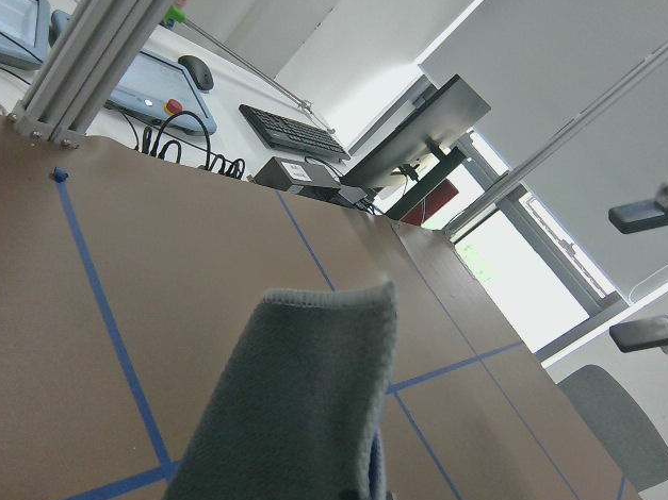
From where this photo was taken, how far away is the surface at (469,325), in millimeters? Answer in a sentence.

The surface at (469,325) appears at a camera distance of 1154mm.

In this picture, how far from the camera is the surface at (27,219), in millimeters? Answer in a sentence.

The surface at (27,219) lies at roughly 459mm from the camera.

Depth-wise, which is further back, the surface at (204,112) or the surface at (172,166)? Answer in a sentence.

In this photo, of the surface at (204,112) and the surface at (172,166), the more distant one is the surface at (204,112).

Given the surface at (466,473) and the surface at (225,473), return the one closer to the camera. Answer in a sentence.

Between the surface at (466,473) and the surface at (225,473), the lens is nearest to the surface at (225,473).

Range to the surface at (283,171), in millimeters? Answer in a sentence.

Seen from the camera, the surface at (283,171) lies at a depth of 1069mm.

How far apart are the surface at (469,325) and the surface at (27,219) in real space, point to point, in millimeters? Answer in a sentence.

The straight-line distance between the surface at (469,325) and the surface at (27,219) is 940mm.

